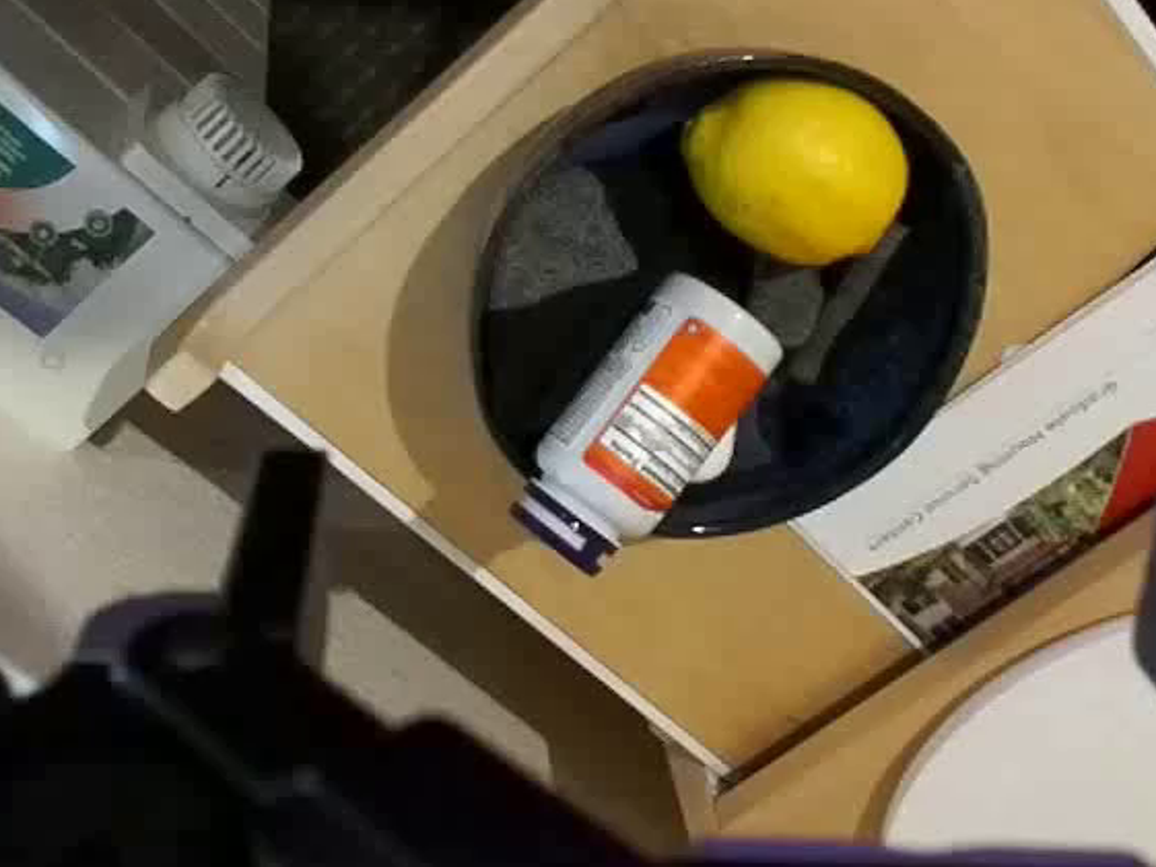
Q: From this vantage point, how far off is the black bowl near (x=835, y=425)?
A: Around 23.3 inches.
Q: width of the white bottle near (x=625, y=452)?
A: Around 2.1 inches.
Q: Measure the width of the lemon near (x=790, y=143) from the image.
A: Around 2.9 inches.
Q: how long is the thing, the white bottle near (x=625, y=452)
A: Around 4.4 inches.
